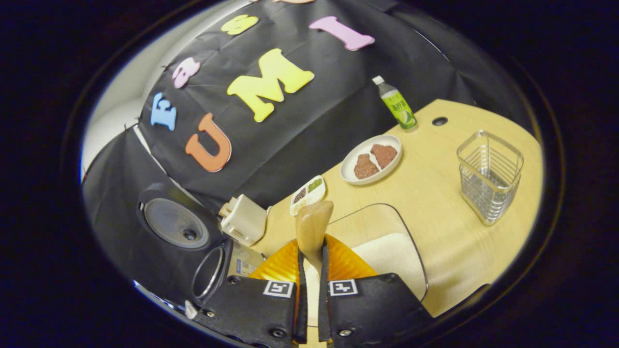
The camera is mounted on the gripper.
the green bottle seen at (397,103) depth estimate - 34.5 cm
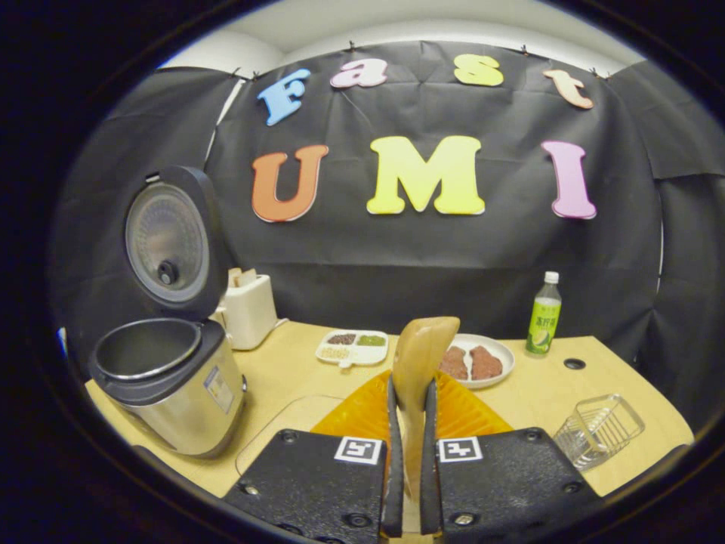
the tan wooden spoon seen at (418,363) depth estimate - 10.1 cm
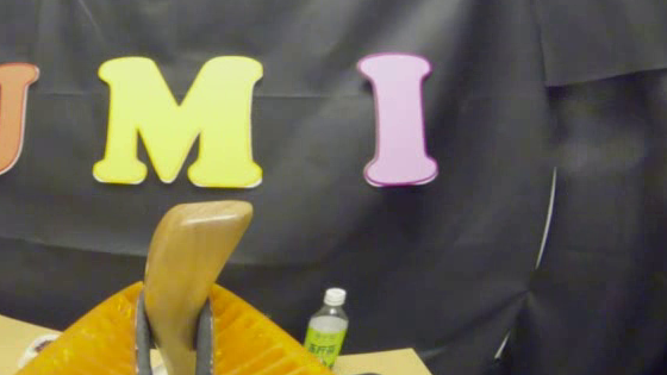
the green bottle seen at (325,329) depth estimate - 54.9 cm
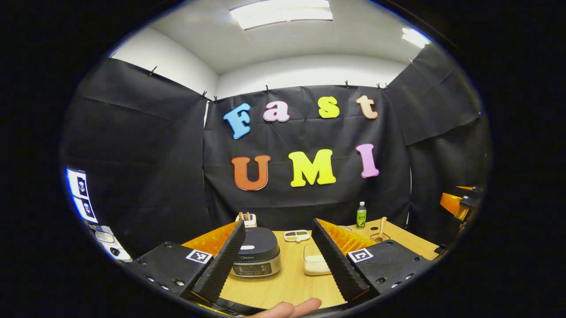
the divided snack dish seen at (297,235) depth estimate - 75.0 cm
